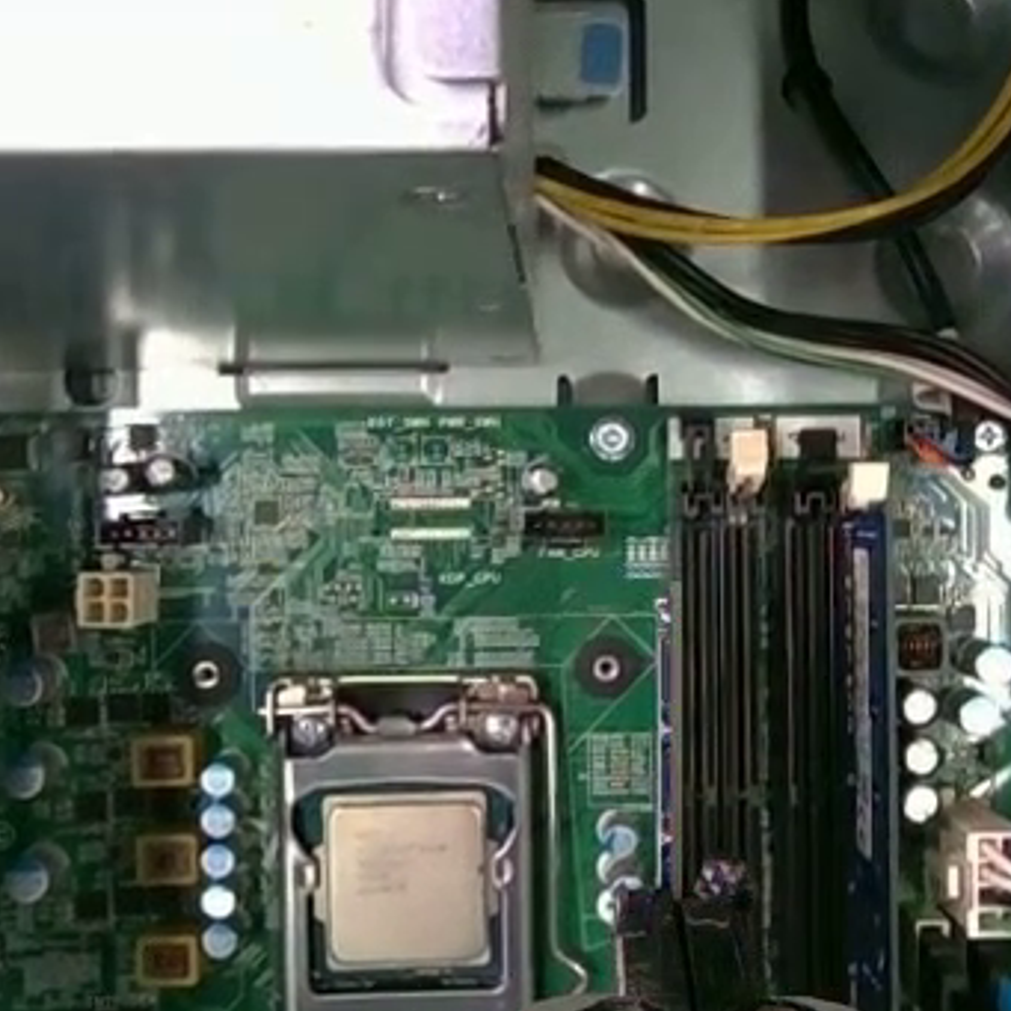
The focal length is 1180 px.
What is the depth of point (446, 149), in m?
0.082
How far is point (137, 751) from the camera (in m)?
0.212
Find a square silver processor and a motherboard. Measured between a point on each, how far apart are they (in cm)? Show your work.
Square silver processor: at (404, 905), depth ≈ 21.5 cm
Motherboard: at (232, 742), depth ≈ 21.9 cm
Offset in the image plane ≈ 4.4 cm
Depth offset = 21.9 - 21.5 = 0.4 cm
Total distance = √(offset in the image plane² + depth offset²) = √(4.4² + 0.4²) = 4.4 cm
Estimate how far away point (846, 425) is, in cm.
22.7
